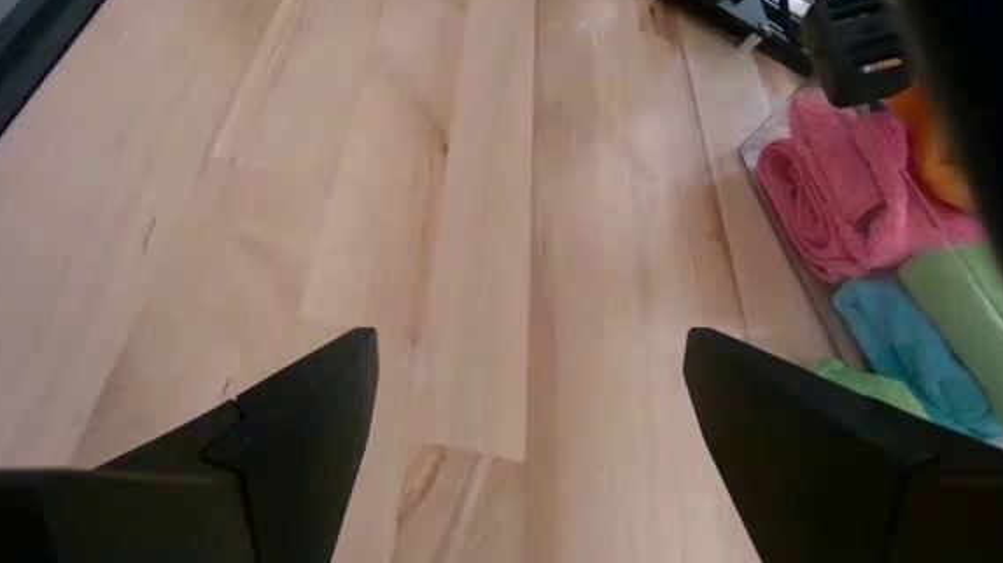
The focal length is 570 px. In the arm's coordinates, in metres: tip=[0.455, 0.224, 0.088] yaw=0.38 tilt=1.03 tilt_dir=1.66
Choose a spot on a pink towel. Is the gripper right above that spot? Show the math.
Pink towel: at (860, 221)
Where the gripper would land: (380, 467)
Error right in the image: about 0.253 m
Error up in the image: about 0.153 m
Image right, in the arm's axes = (cos(yaw), sin(yaw)) = (cos(0.38), sin(0.38)) = (0.929, 0.371)
Image up, in the arm's axes = (-sin(yaw), cos(yaw)) = (-0.371, 0.929)
Move = error right * image right + error up * image up = 0.253 * (0.929, 0.371) + 0.153 * (-0.371, 0.929) = (0.178, 0.236) m
New position = tip + move = (0.455, 0.224) + (0.178, 0.236) = (0.633, 0.460) m
Length of the move = sqrt(0.178^2 + 0.236^2) = 0.296 m
Lined up (within 0.02 m)? 0.296 >= 0.02, so no
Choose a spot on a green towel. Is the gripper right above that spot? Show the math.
Green towel: at (890, 387)
Where the gripper would land: (380, 467)
Error right in the image: about 0.262 m
Error up in the image: about 0.063 m
Image right, in the arm's axes = (cos(yaw), sin(yaw)) = (cos(0.38), sin(0.38)) = (0.929, 0.371)
Image up, in the arm's axes = (-sin(yaw), cos(yaw)) = (-0.371, 0.929)
Move = error right * image right + error up * image up = 0.262 * (0.929, 0.371) + 0.063 * (-0.371, 0.929) = (0.220, 0.156) m
New position = tip + move = (0.455, 0.224) + (0.220, 0.156) = (0.675, 0.380) m
Length of the move = sqrt(0.220^2 + 0.156^2) = 0.270 m
Lined up (within 0.02 m)? 0.270 >= 0.02, so no
